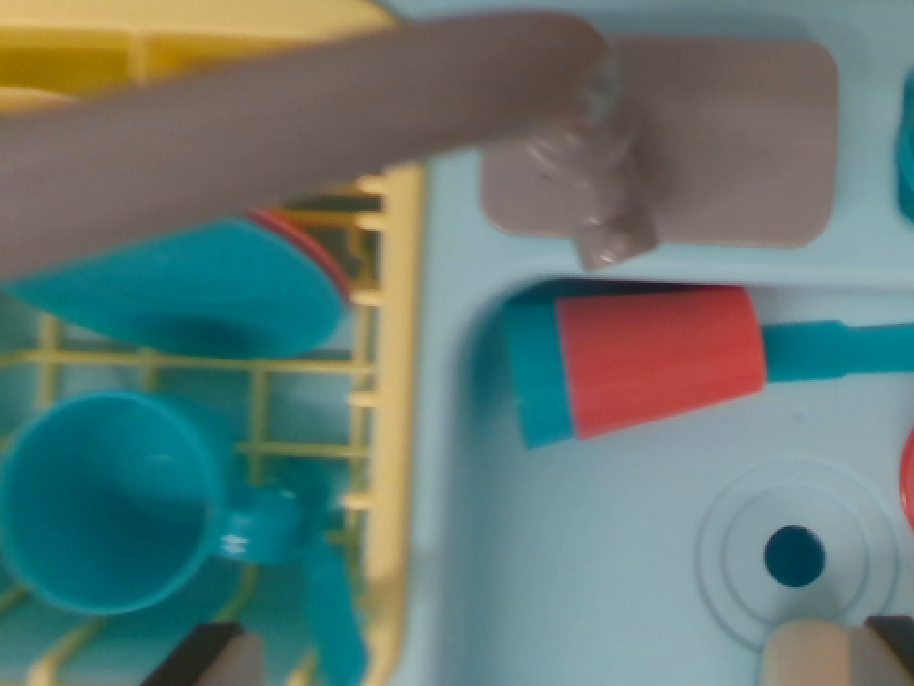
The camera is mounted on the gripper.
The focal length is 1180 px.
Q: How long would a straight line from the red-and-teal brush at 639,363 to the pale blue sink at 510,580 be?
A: approximately 8.5 cm
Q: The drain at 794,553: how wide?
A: approximately 5.7 cm
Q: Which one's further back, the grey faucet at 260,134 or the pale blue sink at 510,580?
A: the pale blue sink
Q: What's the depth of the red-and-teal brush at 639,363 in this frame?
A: approximately 31.8 cm
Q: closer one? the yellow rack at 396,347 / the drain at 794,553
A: the yellow rack
